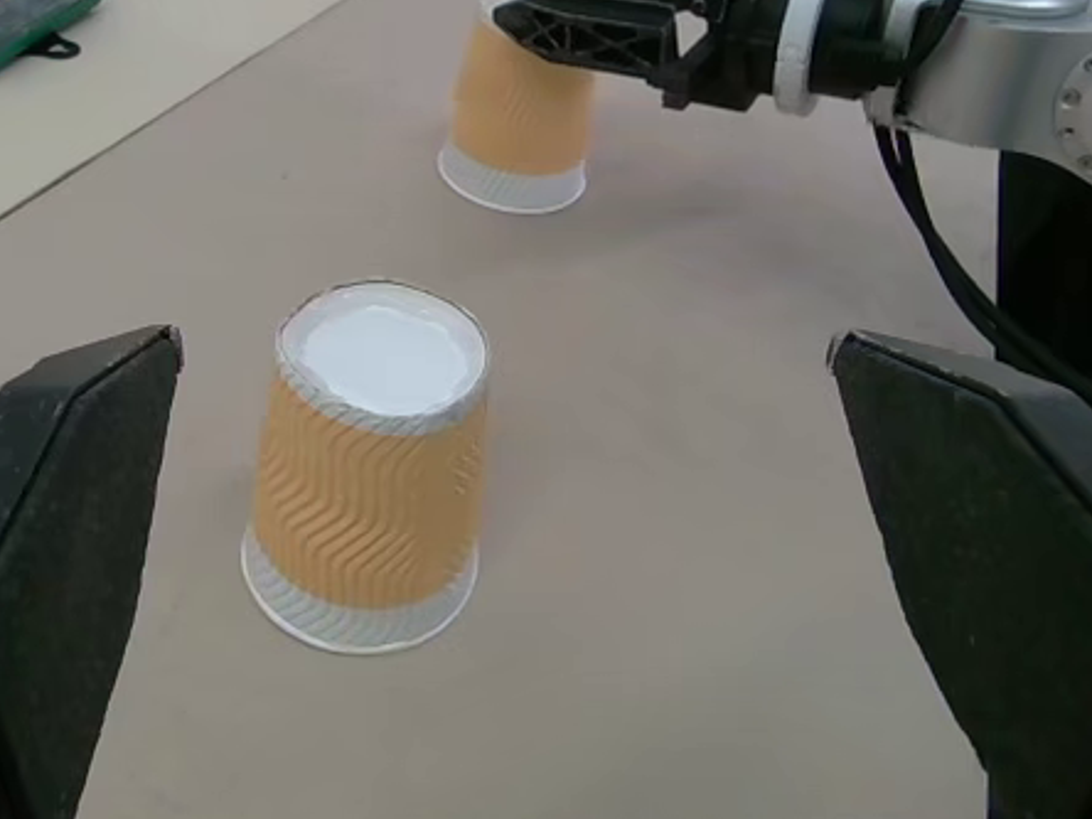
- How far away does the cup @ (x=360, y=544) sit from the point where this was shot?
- The cup @ (x=360, y=544) sits about 23.9 cm away.
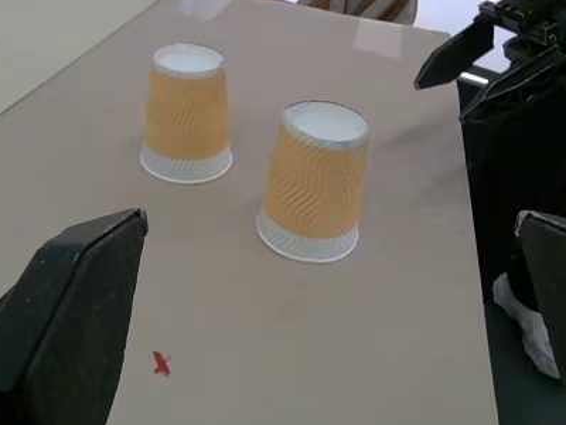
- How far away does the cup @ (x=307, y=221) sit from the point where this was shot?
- The cup @ (x=307, y=221) sits about 34.3 cm away.
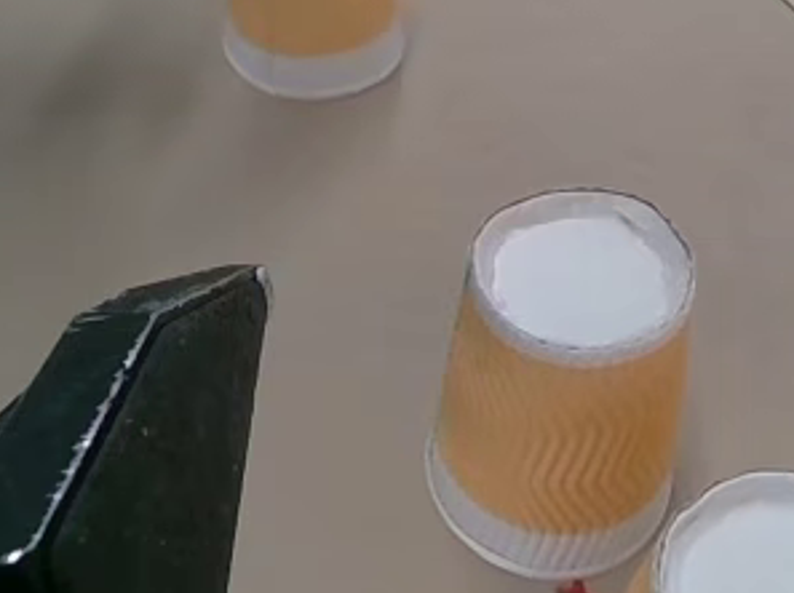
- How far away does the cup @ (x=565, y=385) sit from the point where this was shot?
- The cup @ (x=565, y=385) sits about 24.1 cm away.
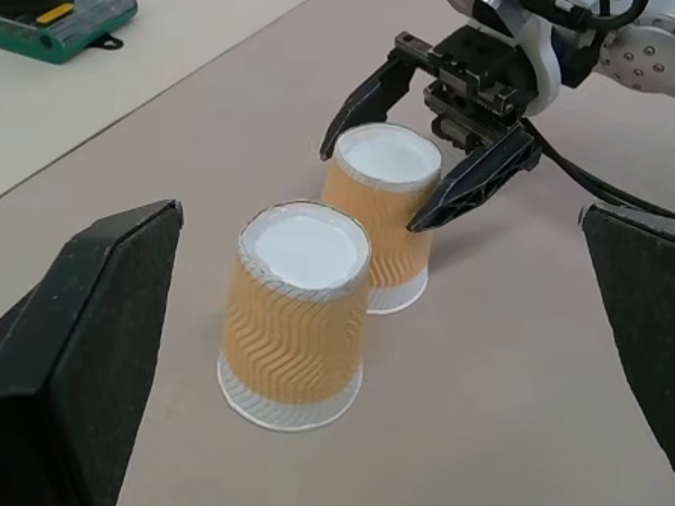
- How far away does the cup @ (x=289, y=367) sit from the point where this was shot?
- The cup @ (x=289, y=367) sits about 23.8 cm away.
